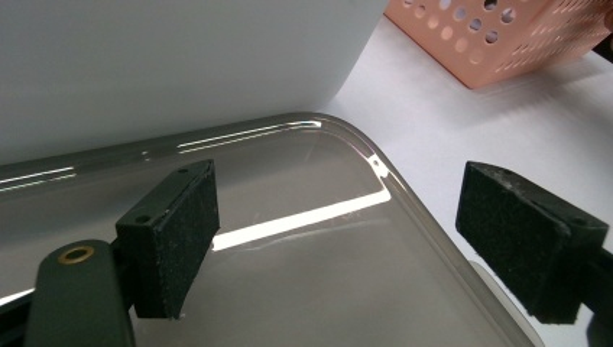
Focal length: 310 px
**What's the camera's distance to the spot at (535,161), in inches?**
8.5 in

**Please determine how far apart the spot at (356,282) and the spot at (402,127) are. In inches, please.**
4.2 in

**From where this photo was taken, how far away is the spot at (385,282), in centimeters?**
12.7 cm

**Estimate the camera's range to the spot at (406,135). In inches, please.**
7.5 in

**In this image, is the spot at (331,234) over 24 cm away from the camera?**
nope

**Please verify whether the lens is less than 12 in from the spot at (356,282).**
yep

